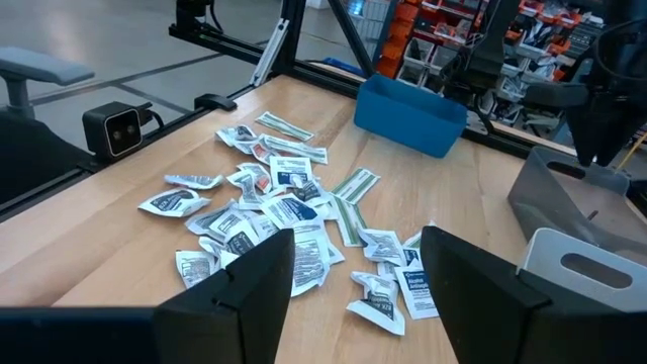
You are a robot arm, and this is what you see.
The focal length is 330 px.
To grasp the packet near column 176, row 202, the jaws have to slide left.
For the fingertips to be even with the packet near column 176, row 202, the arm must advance 19.3 centimeters.
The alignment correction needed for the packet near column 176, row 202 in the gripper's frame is 15.6 centimeters to the left and 7.4 centimeters down.
